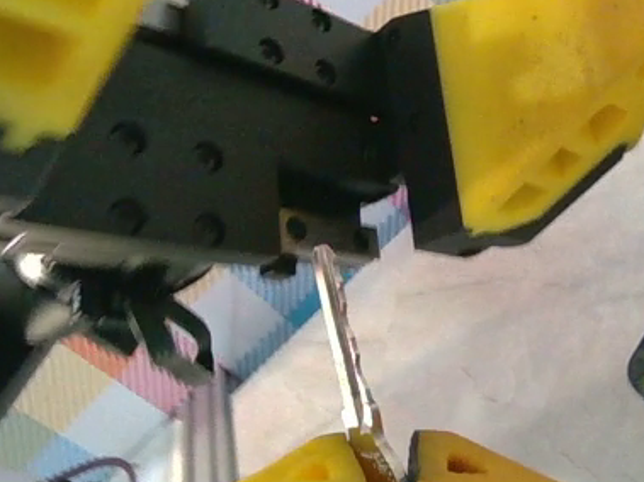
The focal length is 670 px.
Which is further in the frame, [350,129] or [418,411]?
[418,411]

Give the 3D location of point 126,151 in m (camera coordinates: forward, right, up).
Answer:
(0.122, -0.035, 0.016)

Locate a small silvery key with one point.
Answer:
(340,343)

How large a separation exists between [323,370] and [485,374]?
0.191 metres

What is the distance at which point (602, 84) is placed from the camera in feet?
0.399

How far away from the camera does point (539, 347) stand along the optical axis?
41.3cm

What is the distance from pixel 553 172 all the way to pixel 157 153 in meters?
0.081

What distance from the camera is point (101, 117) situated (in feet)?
0.395

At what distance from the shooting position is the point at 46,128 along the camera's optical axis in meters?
0.088

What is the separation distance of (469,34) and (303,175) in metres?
0.050

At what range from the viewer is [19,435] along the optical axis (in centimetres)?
75.3

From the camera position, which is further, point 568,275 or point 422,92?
point 568,275

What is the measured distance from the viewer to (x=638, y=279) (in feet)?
1.274

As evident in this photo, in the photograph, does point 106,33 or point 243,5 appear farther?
point 243,5

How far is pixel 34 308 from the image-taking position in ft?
0.630

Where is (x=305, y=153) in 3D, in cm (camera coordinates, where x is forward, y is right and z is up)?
(15.2, -0.4, 2.0)

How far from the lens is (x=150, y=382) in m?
0.762

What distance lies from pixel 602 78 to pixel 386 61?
0.216 ft
